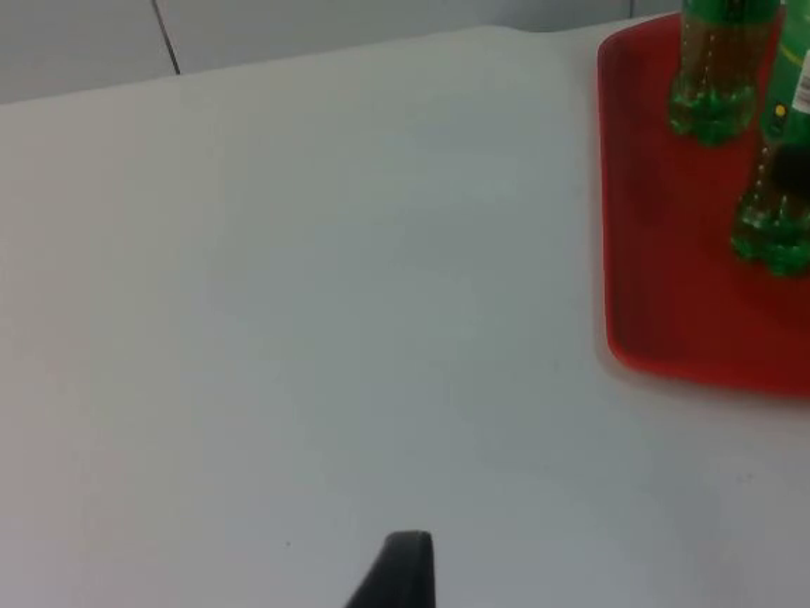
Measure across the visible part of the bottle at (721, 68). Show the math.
True size ≈ 4.9 cm
Endpoints: (681, 63), (755, 74)
Size in the image = √((755 - 681)² + (74 - 63)²) = 75 px
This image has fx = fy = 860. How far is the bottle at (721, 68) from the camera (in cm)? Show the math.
Depth = focal length × true size / size in the image = 860 × 4.9 / 75 = 56.2 cm
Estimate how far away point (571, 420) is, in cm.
47.8
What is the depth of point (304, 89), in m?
0.696
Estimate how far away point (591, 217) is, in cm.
58.1
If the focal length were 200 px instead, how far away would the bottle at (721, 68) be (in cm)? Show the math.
Depth = focal length × true size / size in the image = 200 × 4.9 / 75 = 13.1 cm
